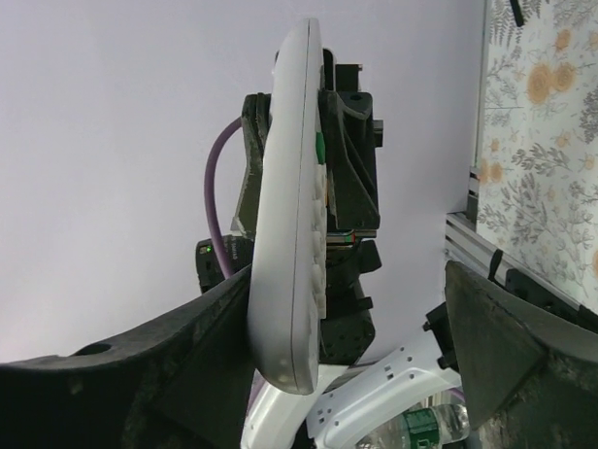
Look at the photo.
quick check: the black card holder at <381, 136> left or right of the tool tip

Not found.

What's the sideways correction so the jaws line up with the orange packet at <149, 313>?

Not in view.

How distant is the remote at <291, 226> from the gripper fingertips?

3.9 centimetres.

